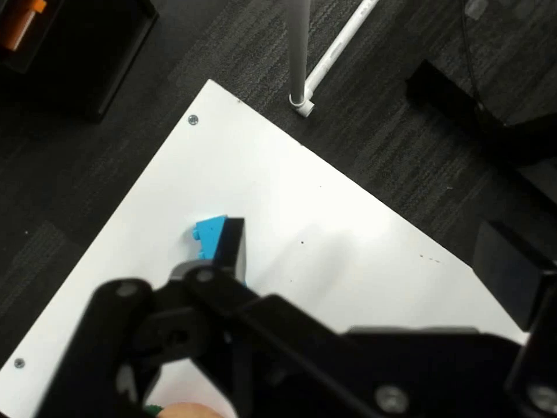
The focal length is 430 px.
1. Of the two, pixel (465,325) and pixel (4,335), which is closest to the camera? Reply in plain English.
It's pixel (465,325).
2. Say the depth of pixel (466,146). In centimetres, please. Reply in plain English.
It's 114.3 cm away.
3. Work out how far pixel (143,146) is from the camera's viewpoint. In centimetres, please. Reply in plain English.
Pixel (143,146) sits about 114.0 cm away.
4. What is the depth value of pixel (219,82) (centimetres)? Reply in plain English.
Maybe 113.7 cm.
